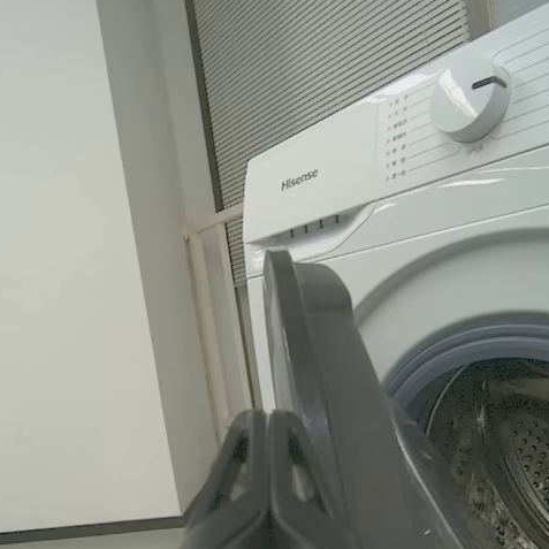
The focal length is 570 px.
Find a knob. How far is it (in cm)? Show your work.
Location: (473, 85)
Endpoints: (437, 78), (501, 118)
Size in pixels = sqrt((501 - 437)^2 + (118 - 78)^2) = 75 px
True size ≈ 5.5 cm
Depth = focal length * true size / size in pixels = 570 * 5.5 / 75 = 41.8 cm
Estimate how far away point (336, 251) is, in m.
0.524
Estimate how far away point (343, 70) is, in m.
1.450
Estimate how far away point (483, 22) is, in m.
1.143
